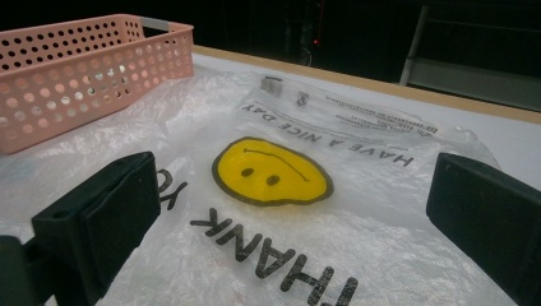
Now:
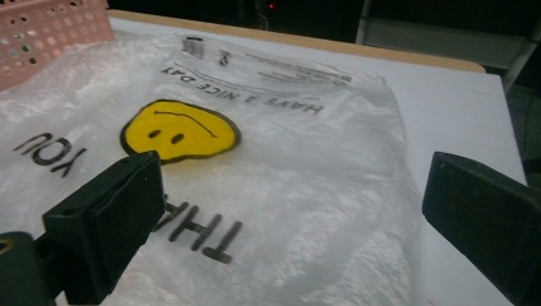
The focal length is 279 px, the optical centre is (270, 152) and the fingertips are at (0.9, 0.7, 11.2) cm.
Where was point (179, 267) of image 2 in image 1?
out of view
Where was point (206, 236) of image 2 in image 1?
[320, 290]
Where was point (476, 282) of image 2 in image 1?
out of view
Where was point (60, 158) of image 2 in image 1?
[163, 189]
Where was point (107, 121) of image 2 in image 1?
[200, 155]
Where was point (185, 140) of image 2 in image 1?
[281, 183]
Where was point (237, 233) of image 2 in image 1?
[355, 292]
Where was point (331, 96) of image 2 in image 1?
[419, 147]
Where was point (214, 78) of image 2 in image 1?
[294, 118]
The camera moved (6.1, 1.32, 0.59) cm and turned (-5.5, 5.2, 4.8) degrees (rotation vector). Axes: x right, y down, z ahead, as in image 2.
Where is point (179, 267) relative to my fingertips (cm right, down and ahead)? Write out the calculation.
In image 1: out of view, so can't triangulate
Depth ≈ 15.8 cm
Right of the camera = (x - centre x) * depth / focal length = (179 - 270) * 15.8 / 279 = -5.2 cm
Down from the camera = (y - centre y) * depth / focal length = (267 - 152) * 15.8 / 279 = 6.5 cm
Offset = (right, down, depth) - fingertips = (-5.2, 6.5, 15.8) - (0.9, 0.7, 11.2) = (-6.1, 5.8, 4.6) cm
Between the fingers? no
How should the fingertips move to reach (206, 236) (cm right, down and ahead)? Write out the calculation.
In image 1: (320, 290)
Lens distortion: small
Without the rotation = (320, 290) rotated by (5.5, -5.2, -4.8) degrees = (302, 253)
Shift in x = 302 - 206 = 96 px
Pixels from centre = 302 - 270 = 32 px
Depth = (focal length * move right - pixels from centre * move ahead) / shift = (279 * 6.1 - 32 * 0.59) / 96 = (1701.9 - 18.88) / 96 = 1683.02 / 96 = 17.5 cm
Right of the camera = (x - centre x) * depth / focal length = (206 - 270) * 17.5 / 279 = -4.0 cm
Down from the camera = (y - centre y) * depth / focal length = (236 - 152) * 17.5 / 279 = 5.3 cm
Offset = (right, down, depth) - fingertips = (-4.0, 5.3, 17.5) - (0.9, 0.7, 11.2) = (-4.9, 4.6, 6.3) cm
Between the fingers? no
